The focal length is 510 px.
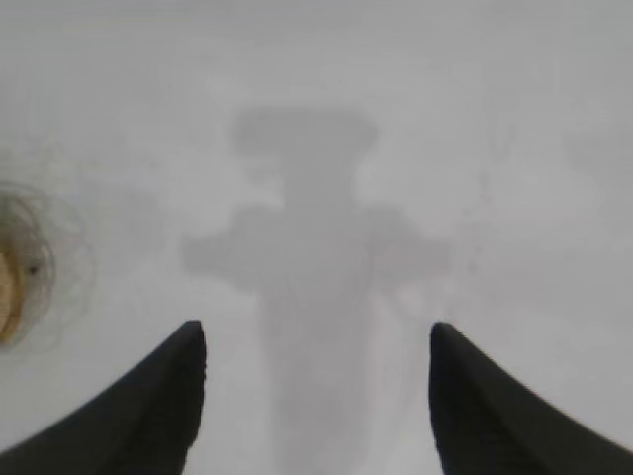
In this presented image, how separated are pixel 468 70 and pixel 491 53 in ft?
0.056

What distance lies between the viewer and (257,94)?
325 millimetres

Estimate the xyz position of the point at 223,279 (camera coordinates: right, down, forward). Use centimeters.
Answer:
(-6.3, 3.4, 33.1)

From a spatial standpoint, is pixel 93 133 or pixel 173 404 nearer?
pixel 173 404

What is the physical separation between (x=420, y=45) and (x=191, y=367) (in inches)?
10.77

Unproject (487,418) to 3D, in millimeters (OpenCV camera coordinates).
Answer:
(29, 33, 87)

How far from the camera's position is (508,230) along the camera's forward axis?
329mm

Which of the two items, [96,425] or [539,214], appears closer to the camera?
[96,425]

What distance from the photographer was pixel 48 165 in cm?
32.7

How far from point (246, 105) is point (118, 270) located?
5.34 inches

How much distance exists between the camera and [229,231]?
33.0cm

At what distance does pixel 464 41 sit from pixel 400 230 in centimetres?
12.5

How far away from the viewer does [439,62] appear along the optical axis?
12.67 inches

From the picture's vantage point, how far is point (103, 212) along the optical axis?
329mm

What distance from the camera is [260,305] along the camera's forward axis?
0.332 metres

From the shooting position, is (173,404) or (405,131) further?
(405,131)

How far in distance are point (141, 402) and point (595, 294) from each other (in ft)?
1.064

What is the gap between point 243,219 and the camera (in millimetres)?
330

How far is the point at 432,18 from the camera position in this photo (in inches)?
12.57

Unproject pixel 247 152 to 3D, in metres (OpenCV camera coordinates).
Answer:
(-0.046, -0.048, 0.327)

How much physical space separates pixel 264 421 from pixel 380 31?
0.263m
